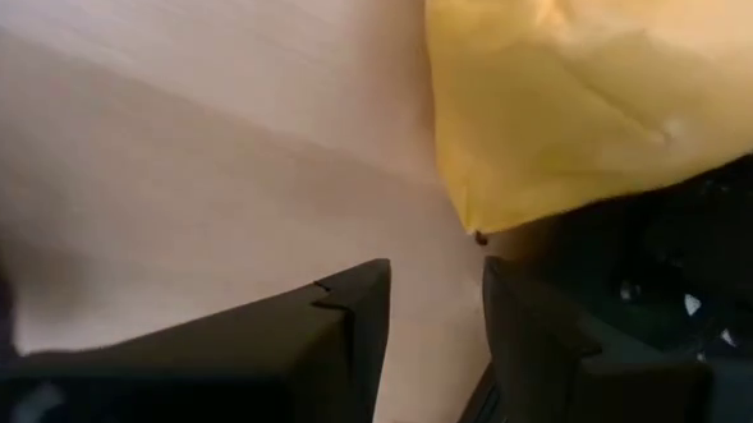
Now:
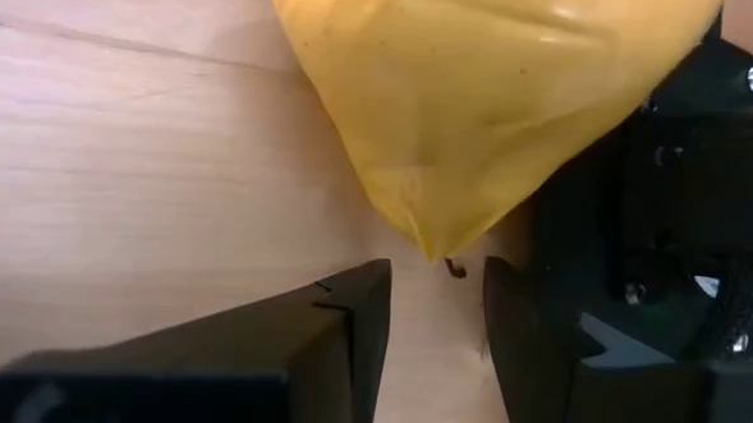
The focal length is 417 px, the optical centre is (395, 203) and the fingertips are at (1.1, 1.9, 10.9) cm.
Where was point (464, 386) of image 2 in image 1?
[456, 309]
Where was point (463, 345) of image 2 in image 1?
[466, 278]
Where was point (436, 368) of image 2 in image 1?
[440, 287]
